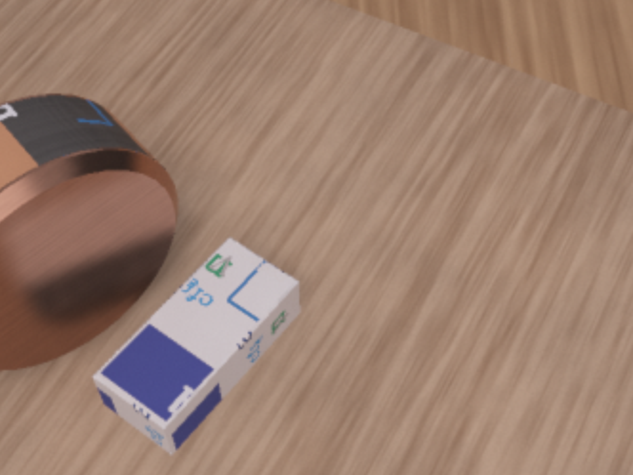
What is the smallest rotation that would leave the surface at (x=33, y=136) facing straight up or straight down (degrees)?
12°
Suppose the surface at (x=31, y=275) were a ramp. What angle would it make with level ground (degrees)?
90°
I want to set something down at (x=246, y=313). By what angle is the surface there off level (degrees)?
0°
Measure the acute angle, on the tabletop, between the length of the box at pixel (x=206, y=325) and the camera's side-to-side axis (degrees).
53°
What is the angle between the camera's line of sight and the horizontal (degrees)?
55°
